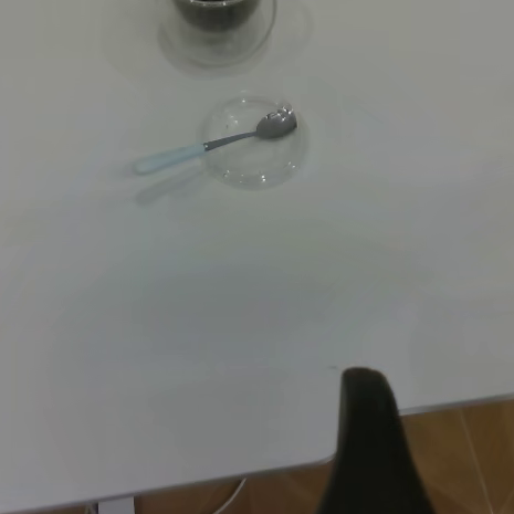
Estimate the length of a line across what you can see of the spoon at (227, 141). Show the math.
True span: about 13.6 cm
Endpoints: (143, 174), (295, 115)
Span in pixels = sqrt((295 - 143)^2 + (174 - 115)^2) = 163 px
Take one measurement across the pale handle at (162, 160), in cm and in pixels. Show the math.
True span: about 6.1 cm
Endpoints: (133, 169), (205, 149)
Span in pixels = sqrt((205 - 133)^2 + (169 - 149)^2) = 75 px
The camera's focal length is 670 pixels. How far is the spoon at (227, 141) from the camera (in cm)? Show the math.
Depth = focal length * true span / span in pixels = 670 * 13.6 / 163 = 55.9 cm
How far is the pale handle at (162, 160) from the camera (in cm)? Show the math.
Depth = focal length * true span / span in pixels = 670 * 6.1 / 75 = 54.5 cm
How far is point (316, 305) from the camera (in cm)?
50.1
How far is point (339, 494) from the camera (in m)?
0.086
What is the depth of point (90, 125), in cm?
57.0
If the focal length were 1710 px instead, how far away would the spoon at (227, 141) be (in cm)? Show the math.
Depth = focal length * true span / span in pixels = 1710 * 13.6 / 163 = 142.7 cm
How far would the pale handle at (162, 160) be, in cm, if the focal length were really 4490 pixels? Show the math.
Depth = focal length * true span / span in pixels = 4490 * 6.1 / 75 = 365.2 cm
